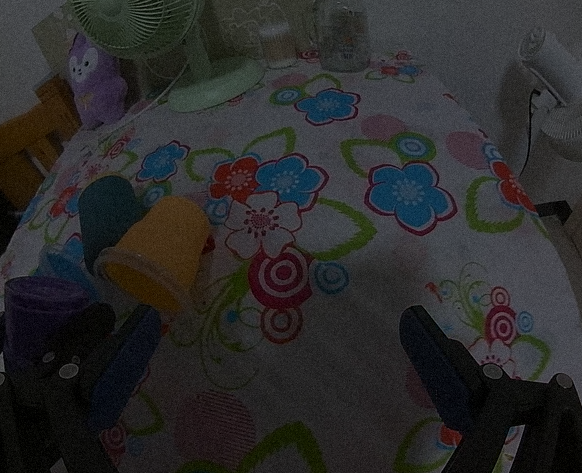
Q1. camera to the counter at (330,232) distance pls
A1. I'd estimate 0.233 m.

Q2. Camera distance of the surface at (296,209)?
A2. Estimated at 0.253 m.

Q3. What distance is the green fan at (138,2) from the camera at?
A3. The green fan at (138,2) sits about 0.229 m away.

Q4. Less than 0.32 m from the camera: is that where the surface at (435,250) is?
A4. yes

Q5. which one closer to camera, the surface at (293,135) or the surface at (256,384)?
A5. The surface at (256,384) is nearer.

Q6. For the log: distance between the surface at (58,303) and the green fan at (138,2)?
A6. I get 0.336 m.

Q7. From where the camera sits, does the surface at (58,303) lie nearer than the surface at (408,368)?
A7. yes

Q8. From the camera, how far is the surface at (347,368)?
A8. About 0.170 m from the camera.

